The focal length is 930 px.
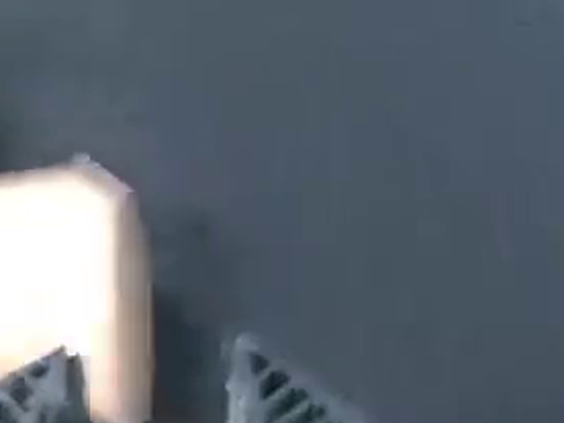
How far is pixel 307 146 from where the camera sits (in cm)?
33.3

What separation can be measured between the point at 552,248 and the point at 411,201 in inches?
1.88

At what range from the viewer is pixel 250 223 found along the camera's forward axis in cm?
31.6

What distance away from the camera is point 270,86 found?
1.124 ft

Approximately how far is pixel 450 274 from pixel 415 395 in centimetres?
4.4

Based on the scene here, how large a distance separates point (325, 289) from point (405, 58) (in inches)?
3.93

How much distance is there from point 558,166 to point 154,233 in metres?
0.143

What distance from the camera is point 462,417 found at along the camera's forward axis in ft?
0.971

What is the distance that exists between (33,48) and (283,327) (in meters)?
0.141

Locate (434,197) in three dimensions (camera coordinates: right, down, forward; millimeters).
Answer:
(51, -5, 330)

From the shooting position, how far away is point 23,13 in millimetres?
345

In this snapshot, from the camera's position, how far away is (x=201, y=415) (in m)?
0.284

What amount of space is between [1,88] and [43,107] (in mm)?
18

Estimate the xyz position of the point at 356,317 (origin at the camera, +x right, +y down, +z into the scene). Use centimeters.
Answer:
(2.4, 3.4, 30.6)

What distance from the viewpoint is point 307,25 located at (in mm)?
358

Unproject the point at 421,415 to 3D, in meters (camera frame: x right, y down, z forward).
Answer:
(0.042, 0.063, 0.294)

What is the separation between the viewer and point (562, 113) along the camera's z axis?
1.158 ft

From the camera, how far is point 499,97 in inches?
13.89
